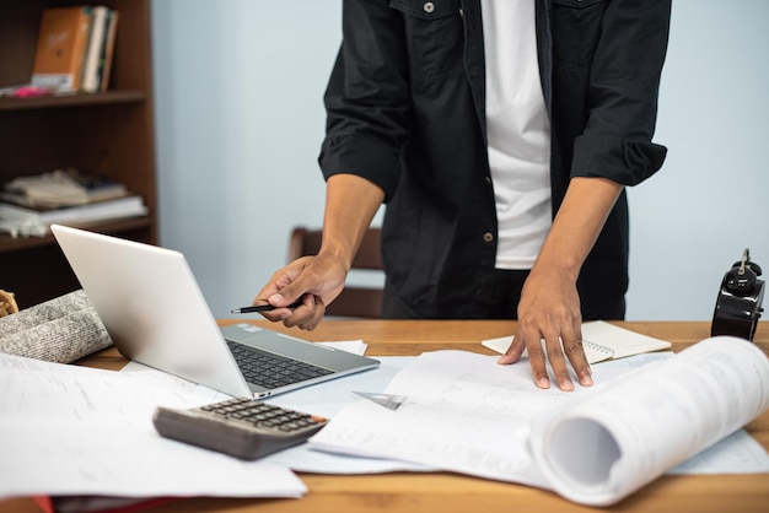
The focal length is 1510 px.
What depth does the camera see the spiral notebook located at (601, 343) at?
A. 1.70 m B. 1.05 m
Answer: A. 1.70 m
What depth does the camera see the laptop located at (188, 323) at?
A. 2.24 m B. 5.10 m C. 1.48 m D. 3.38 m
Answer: C. 1.48 m
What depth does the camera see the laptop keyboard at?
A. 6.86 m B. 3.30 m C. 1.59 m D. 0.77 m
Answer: C. 1.59 m
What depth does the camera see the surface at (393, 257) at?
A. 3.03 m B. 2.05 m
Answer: B. 2.05 m
